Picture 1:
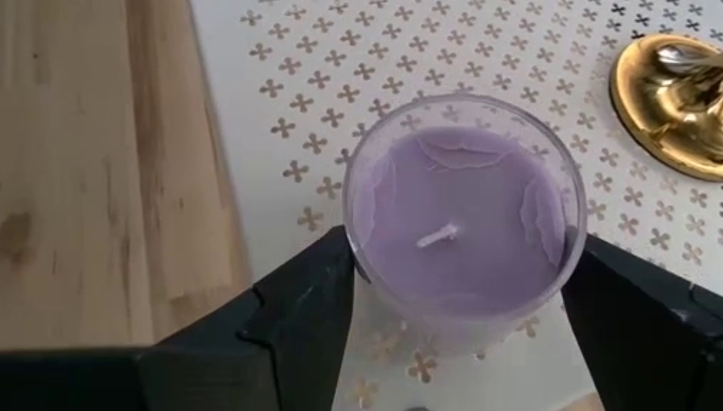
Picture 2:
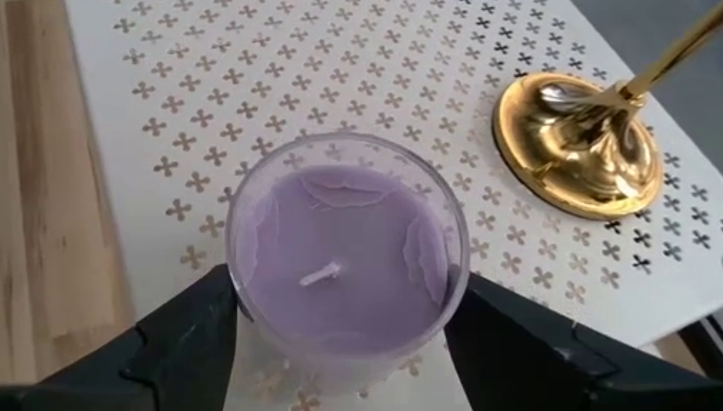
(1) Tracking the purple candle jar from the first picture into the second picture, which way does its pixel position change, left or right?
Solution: Left.
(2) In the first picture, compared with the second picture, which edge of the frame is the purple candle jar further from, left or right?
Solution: Left.
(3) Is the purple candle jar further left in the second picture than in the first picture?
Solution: Yes.
